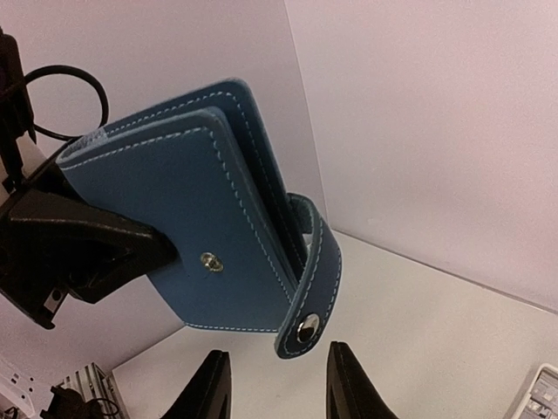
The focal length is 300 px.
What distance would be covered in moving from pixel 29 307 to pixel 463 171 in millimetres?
643

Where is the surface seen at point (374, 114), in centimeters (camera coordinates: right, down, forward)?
(22.5, -21.1, 61.6)

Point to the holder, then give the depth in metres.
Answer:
[174,236], 0.101 metres

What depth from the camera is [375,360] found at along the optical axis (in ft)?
1.537

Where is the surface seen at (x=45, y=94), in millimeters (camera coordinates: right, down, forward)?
(-390, -198, 387)

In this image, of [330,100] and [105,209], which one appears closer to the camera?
[105,209]

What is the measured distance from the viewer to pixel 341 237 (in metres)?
0.833

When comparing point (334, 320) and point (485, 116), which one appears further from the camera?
point (334, 320)

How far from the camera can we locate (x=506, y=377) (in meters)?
0.340

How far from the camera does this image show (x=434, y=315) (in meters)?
0.512

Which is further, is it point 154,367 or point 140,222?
point 154,367

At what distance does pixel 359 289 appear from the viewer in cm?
63.9

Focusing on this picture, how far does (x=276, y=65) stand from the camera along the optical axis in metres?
0.677

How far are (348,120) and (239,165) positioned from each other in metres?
0.664

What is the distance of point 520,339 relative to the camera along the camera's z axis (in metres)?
0.386

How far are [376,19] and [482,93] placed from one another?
0.838ft

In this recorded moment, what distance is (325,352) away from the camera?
1.688ft

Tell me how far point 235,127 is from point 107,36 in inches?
21.23
